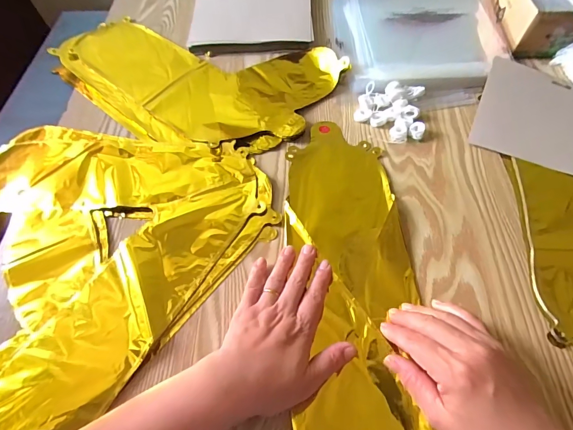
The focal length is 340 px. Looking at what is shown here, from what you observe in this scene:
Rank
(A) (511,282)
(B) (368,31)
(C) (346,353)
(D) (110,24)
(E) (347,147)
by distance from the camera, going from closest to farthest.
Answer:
1. (C) (346,353)
2. (A) (511,282)
3. (E) (347,147)
4. (B) (368,31)
5. (D) (110,24)

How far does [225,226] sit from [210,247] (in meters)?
0.03

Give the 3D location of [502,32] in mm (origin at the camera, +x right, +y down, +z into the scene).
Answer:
(347, -293, 543)

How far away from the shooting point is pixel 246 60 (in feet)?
1.81

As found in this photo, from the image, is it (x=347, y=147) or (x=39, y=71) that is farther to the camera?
(x=39, y=71)

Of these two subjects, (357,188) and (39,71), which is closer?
(357,188)

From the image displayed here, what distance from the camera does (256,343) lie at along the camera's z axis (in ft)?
0.94

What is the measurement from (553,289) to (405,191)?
17.6 centimetres

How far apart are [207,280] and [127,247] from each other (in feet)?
0.34

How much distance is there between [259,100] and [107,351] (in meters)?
0.37

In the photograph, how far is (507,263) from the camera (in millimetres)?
361

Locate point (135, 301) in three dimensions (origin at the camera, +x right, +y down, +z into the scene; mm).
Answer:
(-155, 89, 348)

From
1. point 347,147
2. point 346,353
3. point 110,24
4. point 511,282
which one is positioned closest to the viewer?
point 346,353

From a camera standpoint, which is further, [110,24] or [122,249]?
[110,24]

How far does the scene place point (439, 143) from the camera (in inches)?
17.62

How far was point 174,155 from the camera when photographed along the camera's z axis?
0.44 m

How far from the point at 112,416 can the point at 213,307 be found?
126 mm

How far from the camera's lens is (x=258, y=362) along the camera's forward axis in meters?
0.27

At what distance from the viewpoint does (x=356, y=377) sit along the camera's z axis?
0.30 m

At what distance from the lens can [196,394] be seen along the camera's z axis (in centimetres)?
24.9

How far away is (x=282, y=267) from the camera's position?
348mm

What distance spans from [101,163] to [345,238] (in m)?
0.33

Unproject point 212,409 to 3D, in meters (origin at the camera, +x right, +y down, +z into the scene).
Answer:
(-0.054, 0.141, 0.246)
